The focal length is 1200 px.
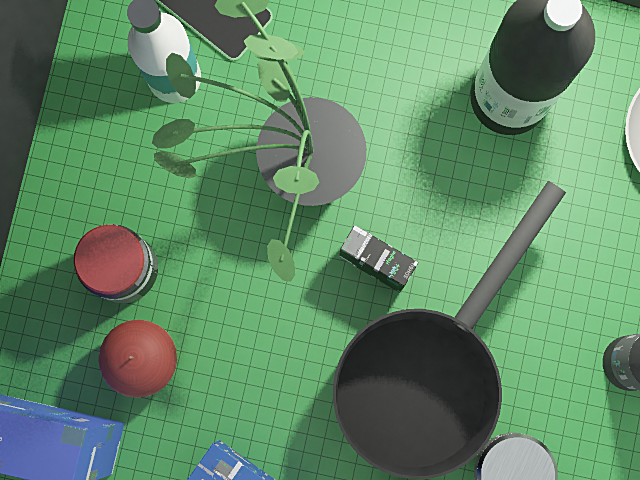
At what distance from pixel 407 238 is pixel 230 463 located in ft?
1.025

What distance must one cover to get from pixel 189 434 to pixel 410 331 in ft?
0.863

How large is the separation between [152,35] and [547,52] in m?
0.369

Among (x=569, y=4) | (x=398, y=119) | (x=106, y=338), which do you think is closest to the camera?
(x=569, y=4)

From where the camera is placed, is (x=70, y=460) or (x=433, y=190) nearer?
(x=70, y=460)

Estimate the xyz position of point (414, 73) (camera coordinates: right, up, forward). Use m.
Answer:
(0.106, 0.186, 1.344)

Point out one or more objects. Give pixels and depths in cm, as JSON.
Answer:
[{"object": "box", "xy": [377, 258], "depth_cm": 123.6}, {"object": "jar", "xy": [115, 263], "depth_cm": 122.0}]

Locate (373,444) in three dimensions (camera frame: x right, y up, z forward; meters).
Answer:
(0.057, -0.219, 1.290)

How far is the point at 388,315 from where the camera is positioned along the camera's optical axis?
121.6 cm

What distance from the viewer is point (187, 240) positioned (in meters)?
1.323

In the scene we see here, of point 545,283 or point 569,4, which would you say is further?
point 545,283

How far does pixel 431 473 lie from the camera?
1209mm

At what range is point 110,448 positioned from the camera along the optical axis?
48.95 inches

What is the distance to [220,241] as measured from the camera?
1.322 meters

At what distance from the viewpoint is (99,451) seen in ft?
3.882

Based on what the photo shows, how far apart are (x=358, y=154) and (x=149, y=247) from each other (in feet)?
0.806

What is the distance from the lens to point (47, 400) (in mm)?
1302

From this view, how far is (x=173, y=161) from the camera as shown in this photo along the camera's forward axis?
1.125 m
